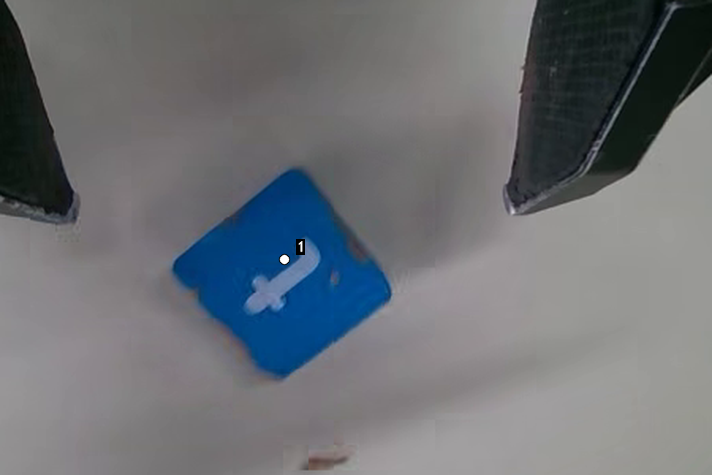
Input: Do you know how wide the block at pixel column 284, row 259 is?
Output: ~29 millimeters.
